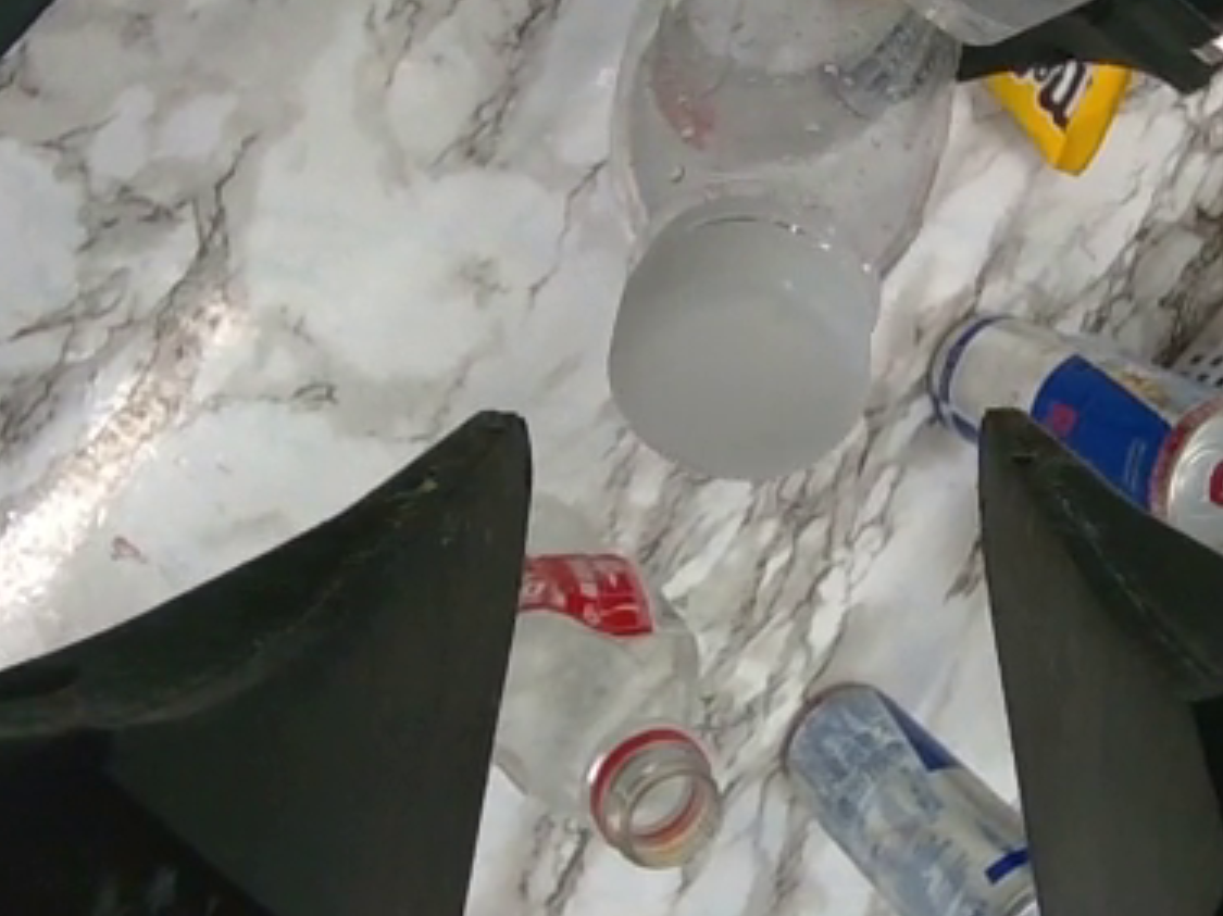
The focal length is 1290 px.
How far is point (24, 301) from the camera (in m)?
0.350
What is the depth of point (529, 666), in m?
0.325
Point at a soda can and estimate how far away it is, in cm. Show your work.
Pixel: (918, 823)
Edge pixels: (884, 895), (999, 800)
Apparent size = √((999 − 884)² + (895 − 800)²) = 149 px
True size ≈ 4.9 cm
Distance from the camera = focal length × true size / apparent size = 1290 × 4.9 / 149 = 42.4 cm
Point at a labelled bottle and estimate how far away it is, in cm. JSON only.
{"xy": [601, 692], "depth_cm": 31.5}
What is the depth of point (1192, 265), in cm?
54.7
